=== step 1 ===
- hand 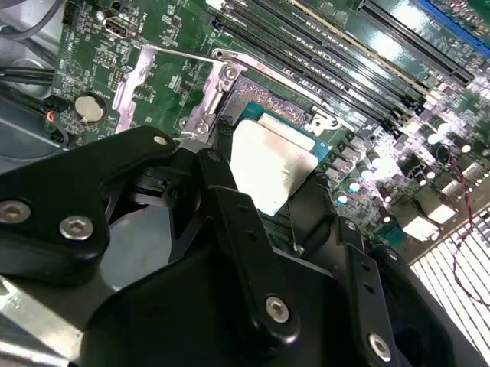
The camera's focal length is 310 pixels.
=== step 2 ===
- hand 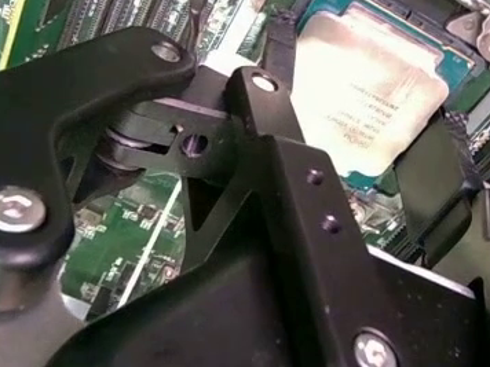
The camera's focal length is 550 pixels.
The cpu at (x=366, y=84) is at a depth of 5.5 inches.
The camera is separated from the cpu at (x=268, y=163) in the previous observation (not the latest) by 5.8 inches.
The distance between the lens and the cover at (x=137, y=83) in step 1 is 6.3 inches.
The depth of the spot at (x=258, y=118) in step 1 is 5.4 inches.
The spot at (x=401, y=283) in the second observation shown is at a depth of 3.3 inches.
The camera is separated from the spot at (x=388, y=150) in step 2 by 5.9 inches.
